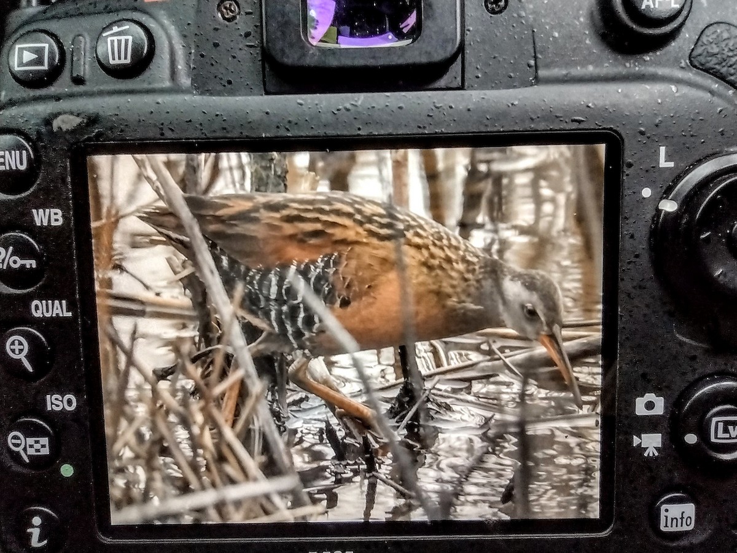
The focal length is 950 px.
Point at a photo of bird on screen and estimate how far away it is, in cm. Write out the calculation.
Pixel: (350, 333)
Opposite edges: (99, 337), (597, 333)
Span in the image = sqrt((597 - 99)^2 + (337 - 333)^2) = 498 px
True span ≈ 6.4 cm
Distance from the camera = focal length * true span / span in the image = 950 * 6.4 / 498 = 12.2 cm
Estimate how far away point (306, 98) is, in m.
0.117
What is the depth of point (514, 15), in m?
0.116
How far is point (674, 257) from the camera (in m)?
0.116
